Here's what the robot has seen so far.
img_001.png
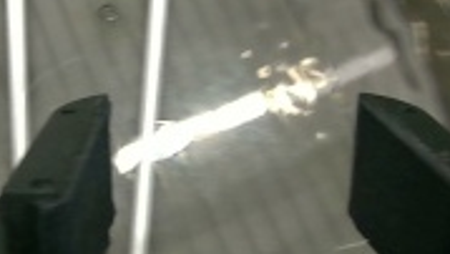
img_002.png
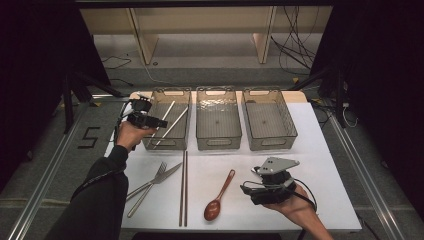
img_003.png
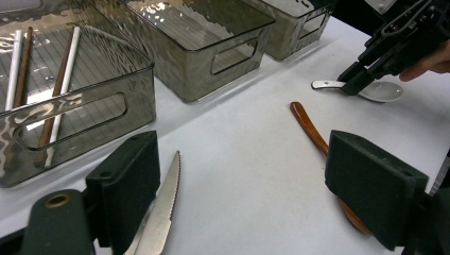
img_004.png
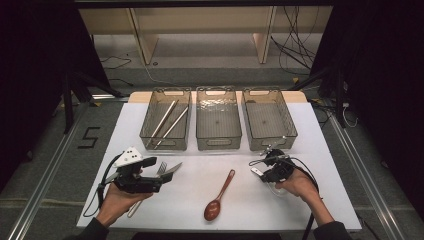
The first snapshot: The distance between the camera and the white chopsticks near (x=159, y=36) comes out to 210mm.
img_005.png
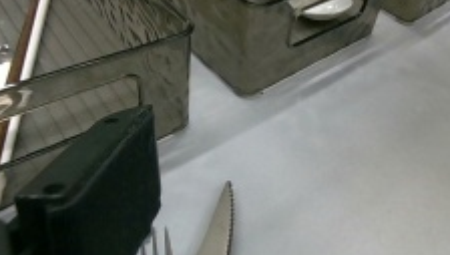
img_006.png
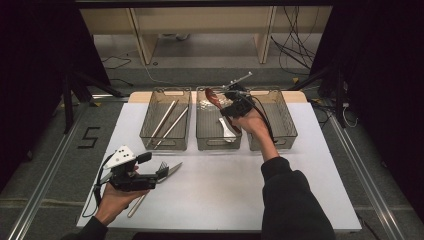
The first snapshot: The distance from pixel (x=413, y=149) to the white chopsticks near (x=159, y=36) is 142mm.
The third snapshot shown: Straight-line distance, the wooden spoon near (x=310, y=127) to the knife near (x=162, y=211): 200mm.
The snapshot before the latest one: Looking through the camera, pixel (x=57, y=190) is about 72mm away.
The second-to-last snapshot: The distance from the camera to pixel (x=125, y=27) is 316mm.
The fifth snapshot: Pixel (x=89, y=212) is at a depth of 72mm.
